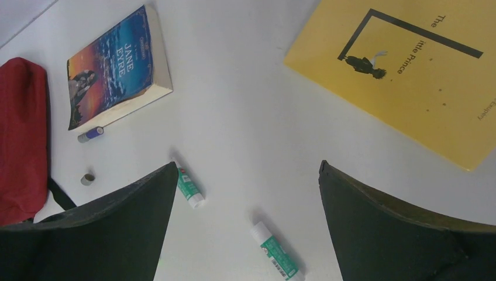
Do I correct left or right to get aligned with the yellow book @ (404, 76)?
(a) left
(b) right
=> (b) right
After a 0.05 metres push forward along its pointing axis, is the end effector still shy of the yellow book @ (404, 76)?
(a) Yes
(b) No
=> (a) Yes
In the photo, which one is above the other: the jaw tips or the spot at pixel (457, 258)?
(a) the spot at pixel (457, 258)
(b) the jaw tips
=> (b) the jaw tips
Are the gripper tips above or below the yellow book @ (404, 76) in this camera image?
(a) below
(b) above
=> (a) below
